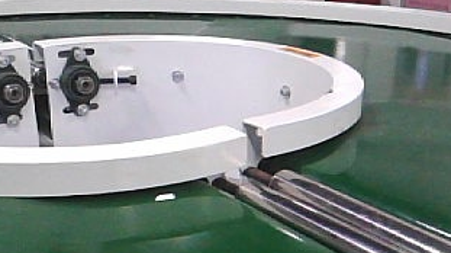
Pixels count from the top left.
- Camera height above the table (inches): 9.9
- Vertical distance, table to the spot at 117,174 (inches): 0.9
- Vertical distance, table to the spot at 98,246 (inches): 0.0
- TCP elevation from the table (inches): 7.1
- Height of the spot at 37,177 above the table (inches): 1.0
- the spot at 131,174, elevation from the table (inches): 0.9
